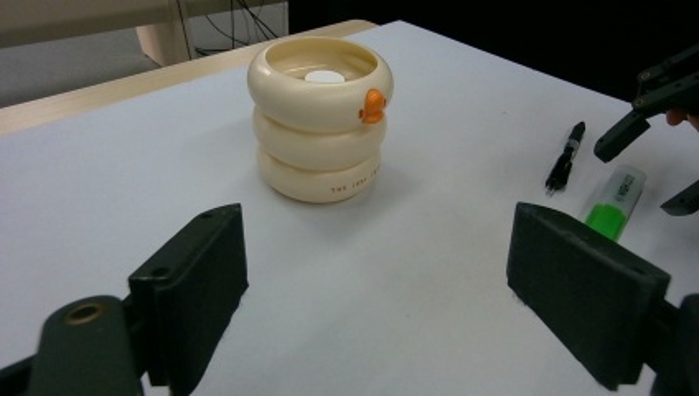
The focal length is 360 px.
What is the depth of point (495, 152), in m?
0.354
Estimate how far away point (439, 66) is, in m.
0.497
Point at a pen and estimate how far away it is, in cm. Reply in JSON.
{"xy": [566, 157], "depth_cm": 33.7}
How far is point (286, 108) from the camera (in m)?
0.223
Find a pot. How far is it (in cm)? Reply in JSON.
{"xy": [320, 116], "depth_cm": 22.1}
